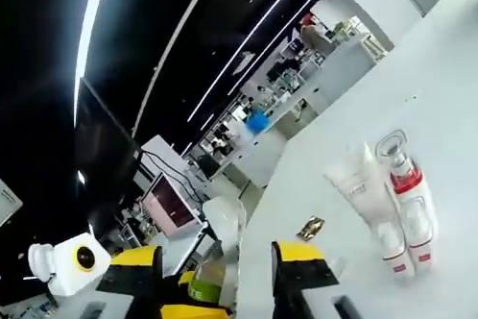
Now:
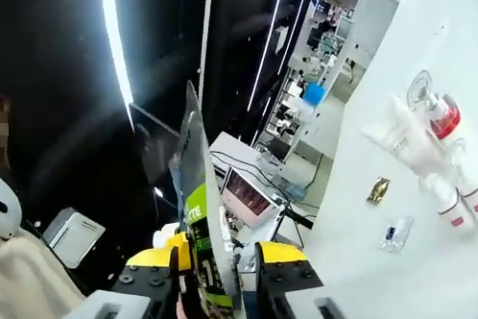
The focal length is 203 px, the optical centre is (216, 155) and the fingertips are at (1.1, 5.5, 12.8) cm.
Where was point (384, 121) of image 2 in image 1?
[347, 166]
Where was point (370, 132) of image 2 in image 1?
[332, 173]
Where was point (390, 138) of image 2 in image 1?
[348, 183]
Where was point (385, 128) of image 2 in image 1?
[346, 172]
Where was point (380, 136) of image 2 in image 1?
[340, 179]
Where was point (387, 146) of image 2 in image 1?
[343, 189]
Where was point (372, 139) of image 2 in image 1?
[332, 180]
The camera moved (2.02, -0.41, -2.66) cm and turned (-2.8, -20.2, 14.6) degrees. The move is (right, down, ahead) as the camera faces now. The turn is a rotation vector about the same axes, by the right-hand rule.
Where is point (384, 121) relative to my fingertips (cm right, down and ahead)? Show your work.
Match in image 1: (347, 166)
Lens distortion: too large to triangulate
Estimated depth ≈ 14.1 cm
Right of the camera ≈ 16.0 cm
Down from the camera ≈ -3.2 cm
Offset = (right, down, depth) − fingertips = (16.0, -3.2, 14.1) − (1.1, 5.5, 12.8) = (14.9, -8.7, 1.3) cm
Between the fingers? no
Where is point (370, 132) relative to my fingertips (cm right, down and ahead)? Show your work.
Match in image 1: (332, 173)
Lens distortion: too large to triangulate
Estimated depth ≈ 15.9 cm
Right of the camera ≈ 15.6 cm
Down from the camera ≈ -2.3 cm
Offset = (right, down, depth) − fingertips = (15.6, -2.3, 15.9) − (1.1, 5.5, 12.8) = (14.5, -7.8, 3.1) cm
Between the fingers? no
